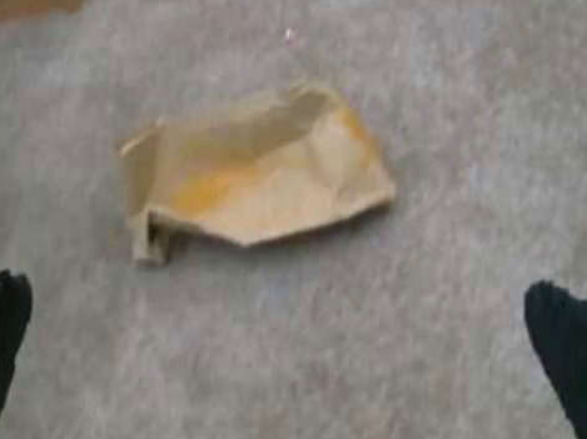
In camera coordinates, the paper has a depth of 377 mm.
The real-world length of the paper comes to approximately 162 mm.
